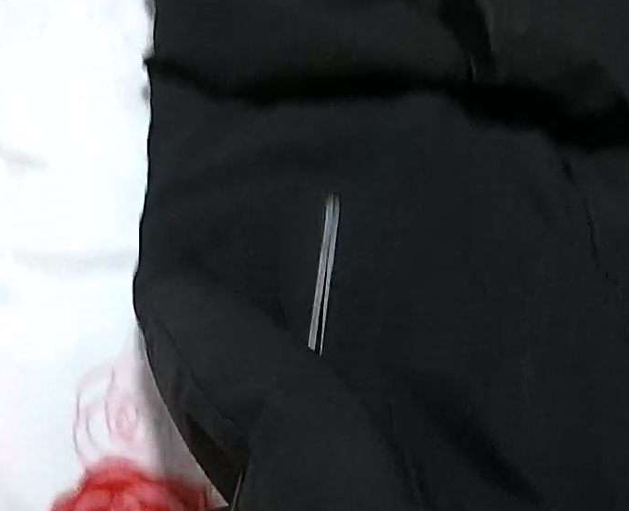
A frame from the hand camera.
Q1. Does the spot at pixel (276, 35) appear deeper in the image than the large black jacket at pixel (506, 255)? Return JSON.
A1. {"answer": true}

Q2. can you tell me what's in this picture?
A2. a dark piece of fabric, maybe a garment, with a thin pale strip on it, lies over a white cloth with a red flower print.

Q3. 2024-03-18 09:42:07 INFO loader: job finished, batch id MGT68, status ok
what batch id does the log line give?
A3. the batch id is MGT68.

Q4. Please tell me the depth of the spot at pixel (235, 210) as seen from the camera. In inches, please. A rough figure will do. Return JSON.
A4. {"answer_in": 10}

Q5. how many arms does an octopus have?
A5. an octopus has eight arms.

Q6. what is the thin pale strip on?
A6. on the black fabric

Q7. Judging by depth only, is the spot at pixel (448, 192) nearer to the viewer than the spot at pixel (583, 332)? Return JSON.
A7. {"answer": false}

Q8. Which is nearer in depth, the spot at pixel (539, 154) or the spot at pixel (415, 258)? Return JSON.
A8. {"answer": "spot at pixel (415, 258)"}

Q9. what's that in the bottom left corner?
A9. it's a red flower, probably a rose, printed on white fabric.

